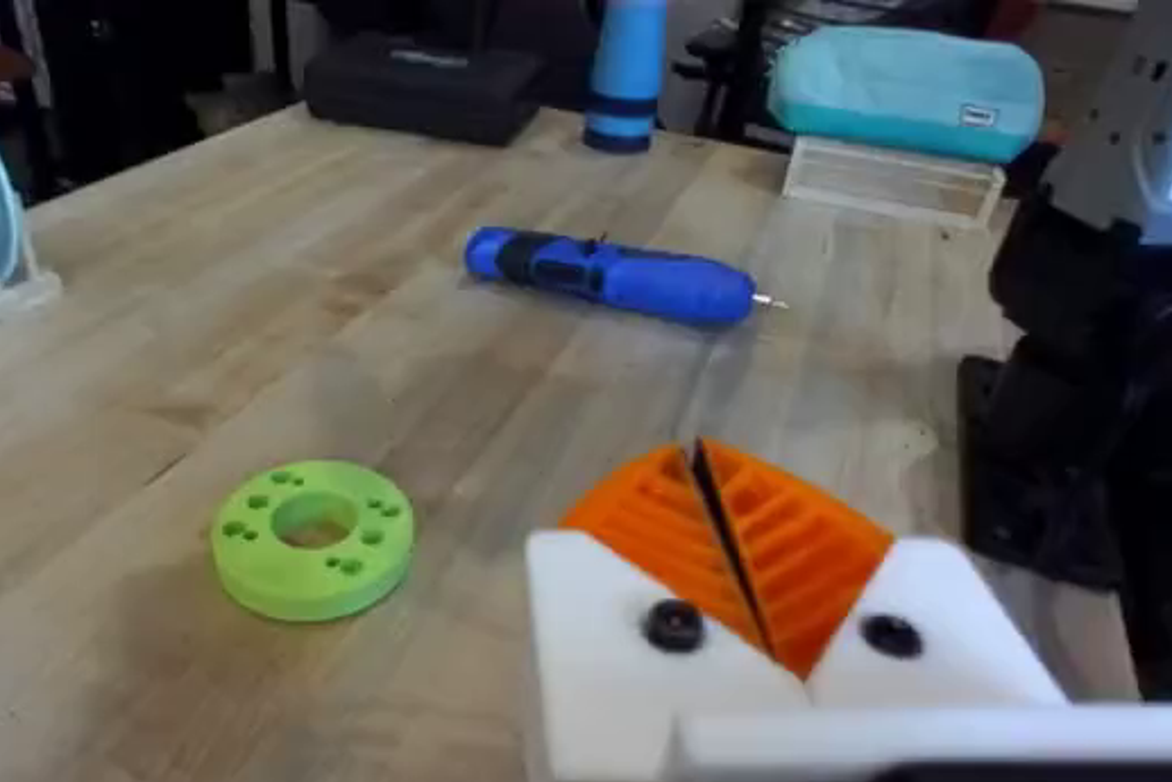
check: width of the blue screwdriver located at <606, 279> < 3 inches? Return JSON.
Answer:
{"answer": true}
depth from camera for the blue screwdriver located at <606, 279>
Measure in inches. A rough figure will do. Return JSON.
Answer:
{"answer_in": 23}
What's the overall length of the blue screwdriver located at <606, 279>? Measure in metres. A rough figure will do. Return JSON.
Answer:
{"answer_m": 0.20}
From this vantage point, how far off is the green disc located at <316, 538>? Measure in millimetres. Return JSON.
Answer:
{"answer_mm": 383}
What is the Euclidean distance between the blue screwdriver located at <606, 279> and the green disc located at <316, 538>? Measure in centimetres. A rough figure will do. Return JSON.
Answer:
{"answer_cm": 29}
